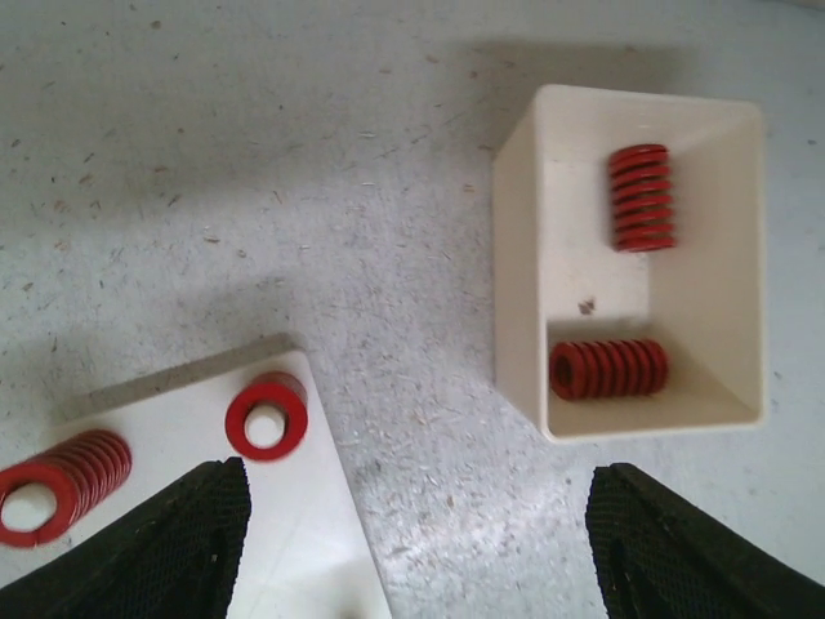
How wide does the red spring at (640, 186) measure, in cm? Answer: 2.9 cm
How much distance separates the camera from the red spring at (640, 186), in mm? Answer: 260 mm
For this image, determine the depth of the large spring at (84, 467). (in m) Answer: 0.183 m
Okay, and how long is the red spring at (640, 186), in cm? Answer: 5.4 cm
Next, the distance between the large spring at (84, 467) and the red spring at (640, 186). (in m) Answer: 0.279 m
